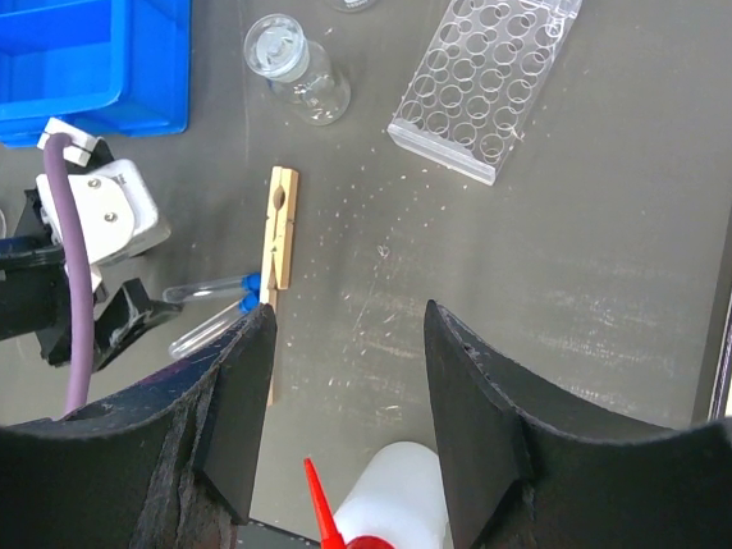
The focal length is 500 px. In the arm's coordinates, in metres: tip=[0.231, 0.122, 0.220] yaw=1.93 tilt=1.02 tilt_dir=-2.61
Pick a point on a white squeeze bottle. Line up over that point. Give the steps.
White squeeze bottle: pixel (389, 498)
Where the gripper would land: (431, 310)
Error right in the picture ≈ -0.012 m
Error up in the picture ≈ -0.096 m
Picture right, in the arm's axes = (cos(yaw), sin(yaw)) = (cos(1.93), sin(1.93)) = (-0.352, 0.936)
Picture up, in the arm's axes = (-sin(yaw), cos(yaw)) = (-0.936, -0.352)
Move = error right × picture right + error up × picture up = -0.012 × (-0.352, 0.936) + (-0.096) × (-0.936, -0.352) = (0.094, 0.023) m
New position = tip + move = (0.231, 0.122) + (0.094, 0.023) = (0.325, 0.145) m
Length of the move = √(0.094² + 0.023²) = 0.097 m
Lined up before the move (within 0.02 m)? 0.097 ≥ 0.02, so no
